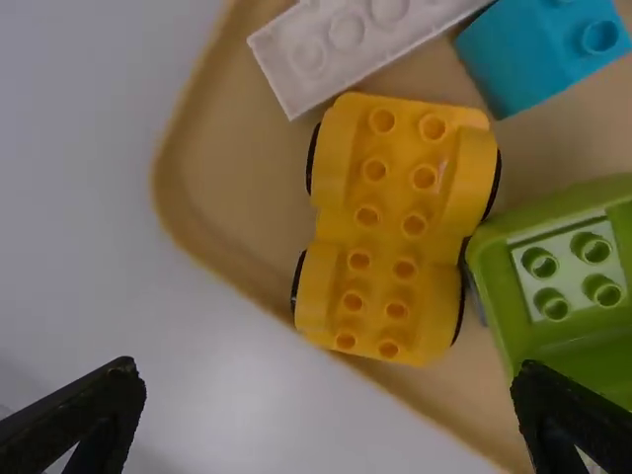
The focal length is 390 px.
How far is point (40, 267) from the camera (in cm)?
19.1
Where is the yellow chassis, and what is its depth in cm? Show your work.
Position in the image: (390, 232)
Endpoints: (377, 360), (413, 101)
Apparent span = √((413 - 377)² + (360 - 101)²) = 261 px
True span ≈ 9.3 cm
Distance from the camera = focal length × true span / apparent span = 390 × 9.3 / 261 = 13.9 cm
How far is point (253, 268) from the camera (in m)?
0.170
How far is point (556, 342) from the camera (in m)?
0.120
